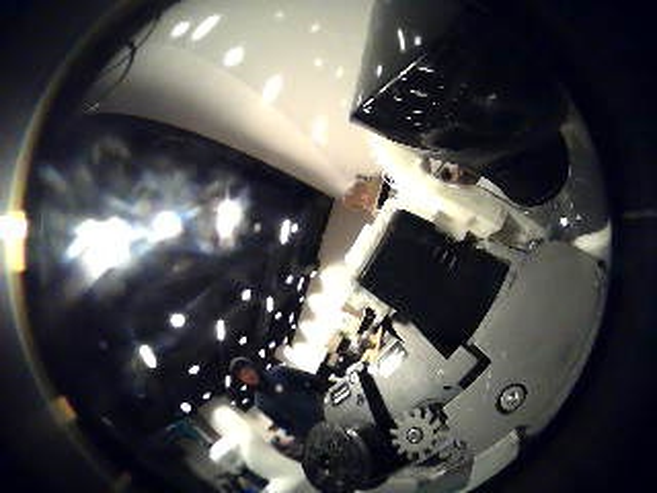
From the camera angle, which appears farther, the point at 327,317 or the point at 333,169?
the point at 327,317

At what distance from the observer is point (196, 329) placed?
2.736m

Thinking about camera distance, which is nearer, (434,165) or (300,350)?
(434,165)

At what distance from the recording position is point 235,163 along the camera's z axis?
8.672ft

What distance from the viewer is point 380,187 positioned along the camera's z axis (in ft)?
6.131

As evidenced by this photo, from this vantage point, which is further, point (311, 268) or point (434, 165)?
point (311, 268)

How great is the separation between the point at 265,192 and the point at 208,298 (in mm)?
2961

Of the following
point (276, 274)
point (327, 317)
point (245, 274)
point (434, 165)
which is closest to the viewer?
point (434, 165)

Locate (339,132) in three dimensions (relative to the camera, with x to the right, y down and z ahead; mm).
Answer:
(117, -988, 1182)

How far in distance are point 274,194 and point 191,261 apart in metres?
2.532

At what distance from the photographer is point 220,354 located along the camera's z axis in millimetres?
3485

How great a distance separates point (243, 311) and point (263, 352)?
2.581m

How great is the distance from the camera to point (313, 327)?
649.6 cm

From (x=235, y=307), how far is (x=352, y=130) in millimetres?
4715

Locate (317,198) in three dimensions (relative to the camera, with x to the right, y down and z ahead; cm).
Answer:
(-34.3, -168.2, 553.8)

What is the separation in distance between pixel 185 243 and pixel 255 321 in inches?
140.46

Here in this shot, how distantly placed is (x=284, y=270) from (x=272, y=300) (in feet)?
3.669

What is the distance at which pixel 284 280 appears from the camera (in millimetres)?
5316

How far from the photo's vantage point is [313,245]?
6.284 m

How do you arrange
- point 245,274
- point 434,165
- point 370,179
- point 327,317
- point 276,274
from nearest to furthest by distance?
point 434,165
point 370,179
point 245,274
point 276,274
point 327,317

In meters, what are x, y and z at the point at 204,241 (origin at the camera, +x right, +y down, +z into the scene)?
(-2.461, -0.056, 2.609)

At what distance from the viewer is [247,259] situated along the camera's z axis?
147.95 inches

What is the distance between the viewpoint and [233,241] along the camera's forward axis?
3223mm
